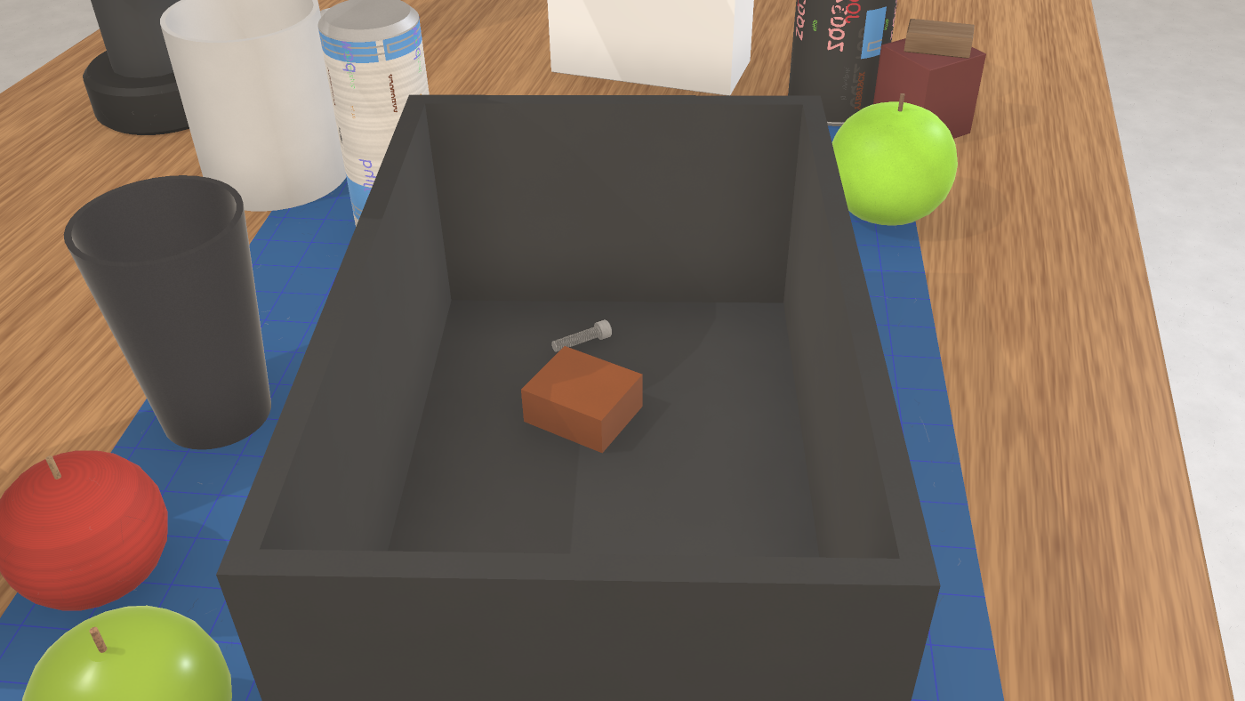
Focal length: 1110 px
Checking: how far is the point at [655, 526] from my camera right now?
47.9 centimetres

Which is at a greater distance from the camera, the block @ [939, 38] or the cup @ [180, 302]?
the block

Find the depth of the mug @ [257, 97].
64.5 centimetres

